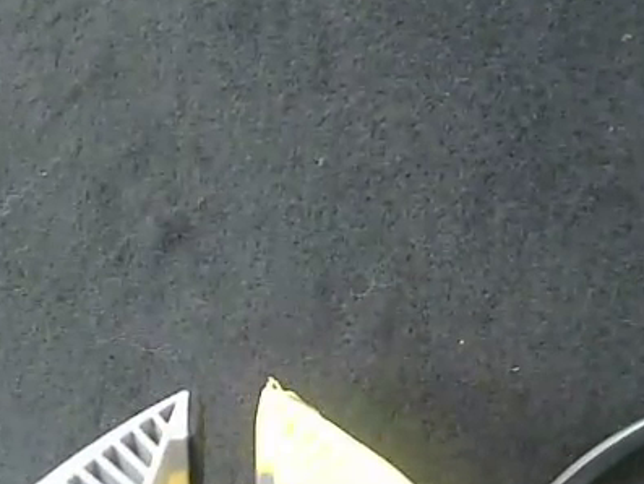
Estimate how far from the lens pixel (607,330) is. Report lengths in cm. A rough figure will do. approx. 16 centimeters
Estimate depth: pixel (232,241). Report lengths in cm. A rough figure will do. approx. 18 centimeters
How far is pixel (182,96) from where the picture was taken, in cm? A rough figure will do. approx. 20 centimeters
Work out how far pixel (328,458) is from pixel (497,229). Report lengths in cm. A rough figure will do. approx. 8 centimeters
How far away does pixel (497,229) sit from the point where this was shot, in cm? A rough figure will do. approx. 17 centimeters
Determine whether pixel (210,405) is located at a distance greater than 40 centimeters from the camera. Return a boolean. false
